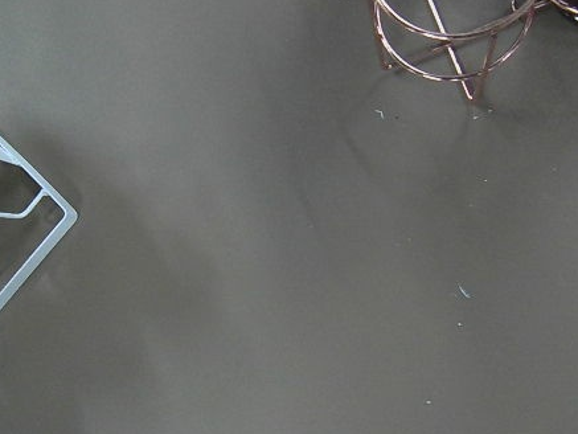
<question>Looking at this photo, is the spot at [517, 432] farther from the camera than the spot at [122, 187]? (Y/N)</question>
<answer>N.</answer>
<question>Estimate depth: the spot at [455, 95]. In metres, please.</question>
<answer>About 0.399 metres.</answer>
<question>Estimate the distance that separates the spot at [455, 95] and the spot at [122, 187]. In metres, please.</question>
<answer>About 0.236 metres.</answer>
<question>So how far away from us is the spot at [139, 245] in this picture (metres)?</question>
<answer>About 0.434 metres.</answer>
<question>Along the viewing direction, how far away is the spot at [158, 45] (metres)?</question>
<answer>About 0.448 metres.</answer>
<question>distance the spot at [158, 45] and the spot at [151, 420]
In metres, please.</question>
<answer>About 0.262 metres.</answer>
<question>Looking at this photo, what's the depth of the spot at [123, 93] (metres)?</question>
<answer>About 0.450 metres.</answer>
<question>From the camera, how far is the spot at [151, 420] (metres)?</question>
<answer>About 0.418 metres.</answer>
